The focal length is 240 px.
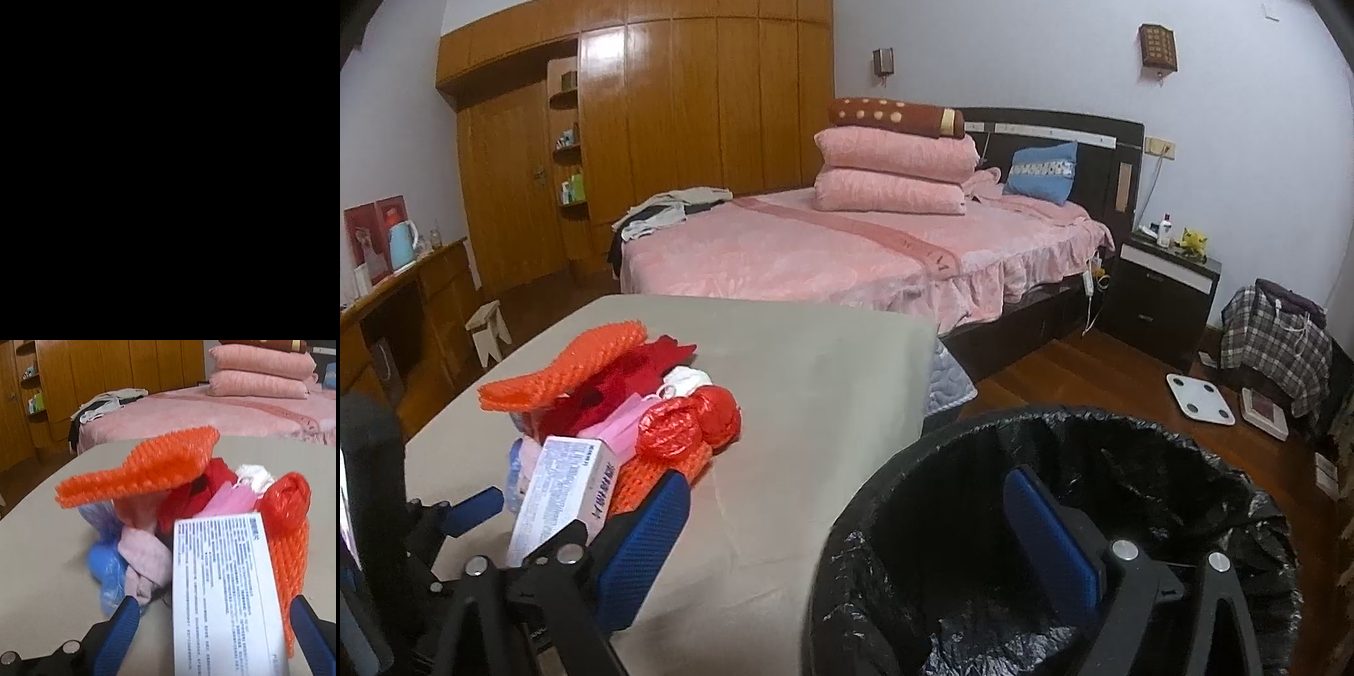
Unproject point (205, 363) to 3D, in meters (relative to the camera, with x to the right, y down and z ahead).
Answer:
(0.453, -2.261, 3.248)

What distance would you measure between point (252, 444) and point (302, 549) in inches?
12.00

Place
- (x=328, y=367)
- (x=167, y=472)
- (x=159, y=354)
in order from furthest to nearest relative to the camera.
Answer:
1. (x=159, y=354)
2. (x=328, y=367)
3. (x=167, y=472)

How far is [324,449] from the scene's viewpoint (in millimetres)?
379

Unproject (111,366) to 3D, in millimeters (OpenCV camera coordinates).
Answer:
(-822, -1850, 2696)

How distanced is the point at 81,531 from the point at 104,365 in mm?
3129

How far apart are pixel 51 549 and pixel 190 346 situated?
372.0cm

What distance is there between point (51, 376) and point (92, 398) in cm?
64.6

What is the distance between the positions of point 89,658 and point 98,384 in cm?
327.5

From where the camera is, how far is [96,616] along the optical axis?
0.169m

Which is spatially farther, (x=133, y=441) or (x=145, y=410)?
(x=145, y=410)

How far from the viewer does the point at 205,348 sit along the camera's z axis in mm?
3082

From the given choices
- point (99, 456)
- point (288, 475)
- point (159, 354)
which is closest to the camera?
point (288, 475)

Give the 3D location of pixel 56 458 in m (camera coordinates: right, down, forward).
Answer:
(-1.360, -0.617, 2.665)

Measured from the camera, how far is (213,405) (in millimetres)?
1077

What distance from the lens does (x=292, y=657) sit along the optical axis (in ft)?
0.362

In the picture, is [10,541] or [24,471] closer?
[10,541]

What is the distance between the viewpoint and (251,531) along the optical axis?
13.5cm

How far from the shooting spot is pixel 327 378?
148.4 centimetres

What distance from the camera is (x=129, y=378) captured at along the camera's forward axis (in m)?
2.895

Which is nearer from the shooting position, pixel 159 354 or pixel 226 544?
pixel 226 544

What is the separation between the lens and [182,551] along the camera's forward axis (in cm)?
13.7

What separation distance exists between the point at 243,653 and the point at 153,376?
3.529m
